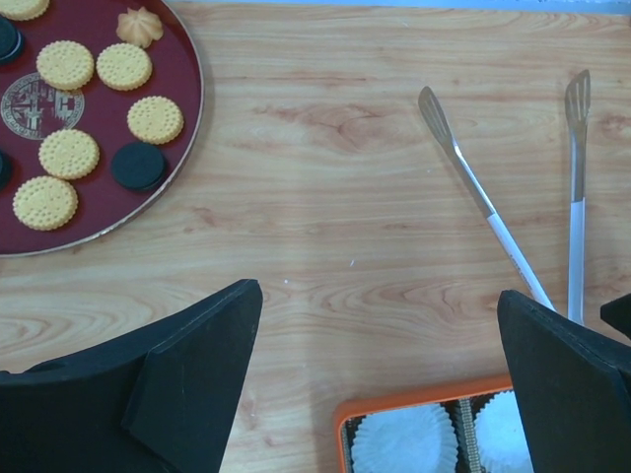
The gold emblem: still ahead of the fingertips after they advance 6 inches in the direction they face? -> Yep.
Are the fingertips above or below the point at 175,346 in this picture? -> Above.
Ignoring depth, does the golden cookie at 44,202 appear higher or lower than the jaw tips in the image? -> Higher.
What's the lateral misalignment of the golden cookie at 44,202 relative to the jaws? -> 11.6 inches left.
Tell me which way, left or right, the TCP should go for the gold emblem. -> Left.
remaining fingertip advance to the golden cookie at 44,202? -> 6.9 inches.
